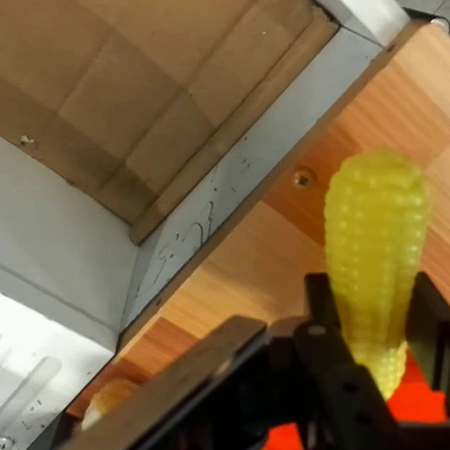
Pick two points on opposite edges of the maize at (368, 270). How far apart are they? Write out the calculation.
Real size ~ 2.7 cm
Opposite edges: (326, 263), (415, 279)
Apparent size = sqrt((415 - 326)**2 + (279 - 263)**2) = 90 px
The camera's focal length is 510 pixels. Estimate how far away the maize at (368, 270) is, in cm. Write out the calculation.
Distance = focal length * real size / apparent size = 510 * 2.7 / 90 = 15.3 cm
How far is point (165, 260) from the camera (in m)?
0.220
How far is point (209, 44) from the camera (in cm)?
22.9
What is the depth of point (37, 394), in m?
0.207
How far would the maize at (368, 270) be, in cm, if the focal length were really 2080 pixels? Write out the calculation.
Distance = focal length * real size / apparent size = 2080 * 2.7 / 90 = 62.4 cm
